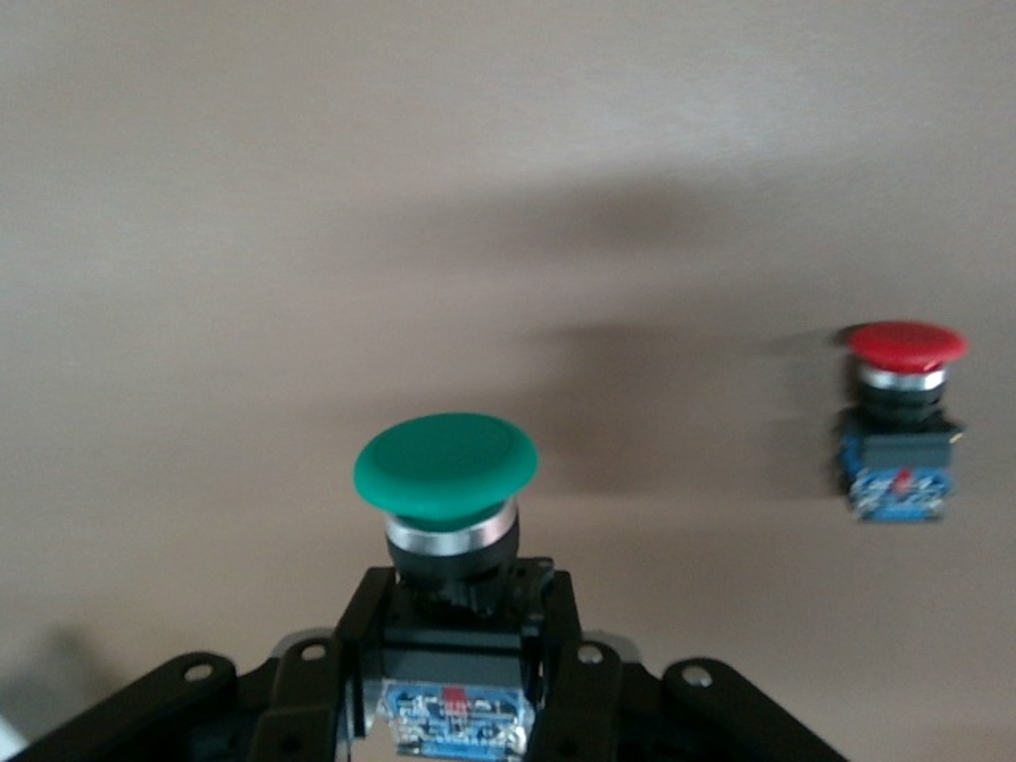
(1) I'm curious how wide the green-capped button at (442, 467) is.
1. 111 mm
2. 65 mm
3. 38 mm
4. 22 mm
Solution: 3
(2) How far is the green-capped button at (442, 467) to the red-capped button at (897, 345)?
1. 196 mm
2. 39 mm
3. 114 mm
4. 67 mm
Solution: 1
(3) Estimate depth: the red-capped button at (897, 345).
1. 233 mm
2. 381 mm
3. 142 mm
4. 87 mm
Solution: 1
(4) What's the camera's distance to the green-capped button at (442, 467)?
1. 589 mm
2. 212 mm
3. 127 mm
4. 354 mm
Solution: 3
